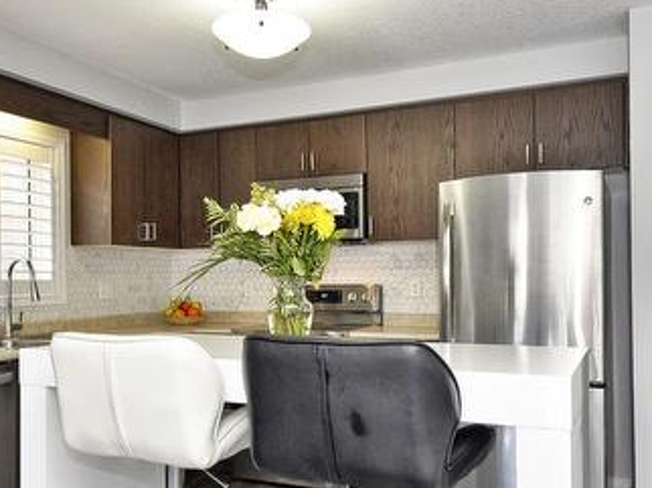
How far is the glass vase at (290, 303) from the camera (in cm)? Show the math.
Edges: (290, 277), (290, 336)
Physical size ≈ 17.6 cm
Apparent size = 336 - 277 = 59 px
Focal length ≈ 650 px
Depth = focal length × physical size / apparent size = 650 × 17.6 / 59 = 193.9 cm
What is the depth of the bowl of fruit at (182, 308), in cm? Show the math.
Edges: (164, 311), (204, 311)
Physical size ≈ 27.1 cm
Apparent size = 204 - 164 = 40 px
Depth = focal length × physical size / apparent size = 650 × 27.1 / 40 = 440.4 cm
